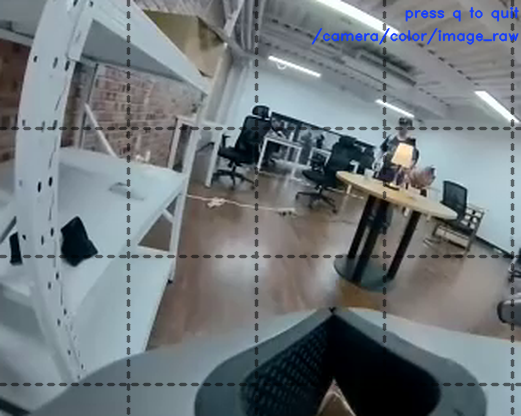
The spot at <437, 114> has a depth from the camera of 13.0 ft.
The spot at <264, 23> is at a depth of 12.2 ft.
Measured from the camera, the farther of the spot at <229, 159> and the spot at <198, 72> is the spot at <229, 159>.
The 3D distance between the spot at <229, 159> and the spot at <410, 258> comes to 8.3 ft.
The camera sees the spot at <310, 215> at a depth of 9.8 ft.
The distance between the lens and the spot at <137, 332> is 2.6 ft.
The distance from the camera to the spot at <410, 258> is 7.5 ft.
